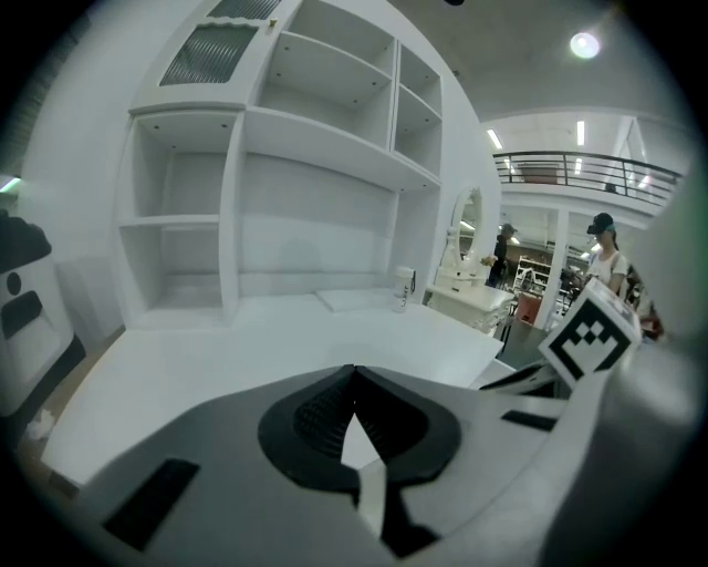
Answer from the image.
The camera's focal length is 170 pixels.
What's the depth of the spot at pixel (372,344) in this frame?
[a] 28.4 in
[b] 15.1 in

[b]

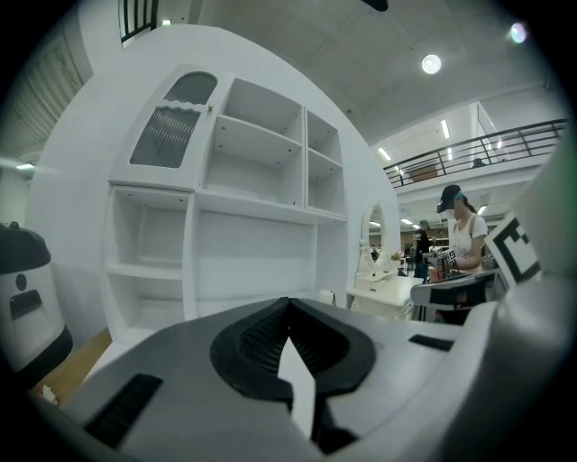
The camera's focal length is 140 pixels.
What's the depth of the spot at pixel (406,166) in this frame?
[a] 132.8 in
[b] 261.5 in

[a]

